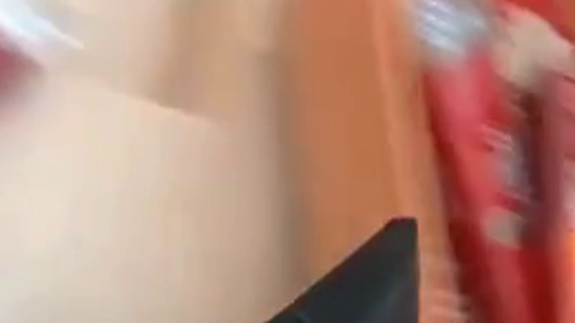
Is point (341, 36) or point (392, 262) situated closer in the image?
point (392, 262)

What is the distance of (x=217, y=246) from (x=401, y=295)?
0.13 m

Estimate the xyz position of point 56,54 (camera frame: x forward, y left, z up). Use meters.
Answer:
(0.200, 0.057, 0.028)

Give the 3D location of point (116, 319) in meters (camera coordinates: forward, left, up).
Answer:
(0.197, 0.041, -0.039)

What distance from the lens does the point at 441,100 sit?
0.643 ft

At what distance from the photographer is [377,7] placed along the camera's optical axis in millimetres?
162

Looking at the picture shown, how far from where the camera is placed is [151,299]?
0.20 m

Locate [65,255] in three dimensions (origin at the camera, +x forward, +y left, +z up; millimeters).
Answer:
(194, 53, -23)

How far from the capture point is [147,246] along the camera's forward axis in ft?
0.67

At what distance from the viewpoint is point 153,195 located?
20.6 cm

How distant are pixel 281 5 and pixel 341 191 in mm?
71

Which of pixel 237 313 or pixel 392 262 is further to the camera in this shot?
pixel 237 313

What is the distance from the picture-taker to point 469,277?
0.662 ft

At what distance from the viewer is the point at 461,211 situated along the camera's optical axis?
0.648ft

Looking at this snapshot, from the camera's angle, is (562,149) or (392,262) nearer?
(392,262)

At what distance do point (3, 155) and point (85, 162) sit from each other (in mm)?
18

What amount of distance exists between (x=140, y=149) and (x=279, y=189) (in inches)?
1.65

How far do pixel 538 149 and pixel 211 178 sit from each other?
0.10 m

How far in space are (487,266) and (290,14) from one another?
0.10 metres

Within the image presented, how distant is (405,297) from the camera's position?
3.32 inches

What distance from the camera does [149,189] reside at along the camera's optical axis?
20.6 cm
